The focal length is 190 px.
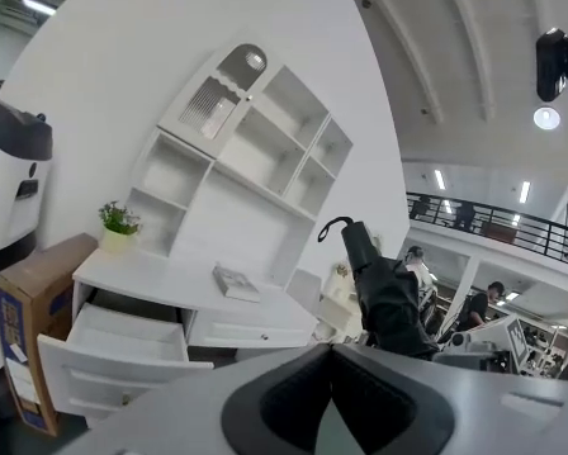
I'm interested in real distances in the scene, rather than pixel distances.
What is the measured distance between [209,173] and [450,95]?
643.6cm

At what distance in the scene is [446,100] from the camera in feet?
12.198

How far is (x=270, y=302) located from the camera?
3.238ft

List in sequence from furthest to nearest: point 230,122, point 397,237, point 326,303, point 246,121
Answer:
1. point 397,237
2. point 326,303
3. point 246,121
4. point 230,122

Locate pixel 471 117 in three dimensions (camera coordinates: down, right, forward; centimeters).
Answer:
(-338.7, 489.8, 342.6)

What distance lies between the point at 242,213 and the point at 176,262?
0.533 meters

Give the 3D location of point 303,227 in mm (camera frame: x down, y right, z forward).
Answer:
(-2, 139, 1386)

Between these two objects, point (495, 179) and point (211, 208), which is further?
point (495, 179)

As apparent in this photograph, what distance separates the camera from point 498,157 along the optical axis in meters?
3.134

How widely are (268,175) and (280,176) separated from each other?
4.78 inches

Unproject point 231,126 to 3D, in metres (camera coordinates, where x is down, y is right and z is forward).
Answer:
(-0.492, -0.269, 0.915)

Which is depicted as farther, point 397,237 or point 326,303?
point 397,237

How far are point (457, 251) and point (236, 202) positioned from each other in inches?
187.72

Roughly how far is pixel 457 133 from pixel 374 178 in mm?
4859

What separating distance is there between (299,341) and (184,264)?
2.366 ft

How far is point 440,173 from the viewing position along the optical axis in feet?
15.037

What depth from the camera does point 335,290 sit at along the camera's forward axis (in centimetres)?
179.7

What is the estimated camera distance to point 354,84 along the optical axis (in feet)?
5.131

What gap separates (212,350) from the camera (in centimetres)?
143.5

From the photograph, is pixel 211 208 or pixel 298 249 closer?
pixel 211 208

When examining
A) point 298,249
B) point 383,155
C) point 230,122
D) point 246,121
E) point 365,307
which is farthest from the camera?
point 383,155

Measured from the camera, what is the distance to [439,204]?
167.54 inches

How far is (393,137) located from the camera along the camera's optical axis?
2012 millimetres
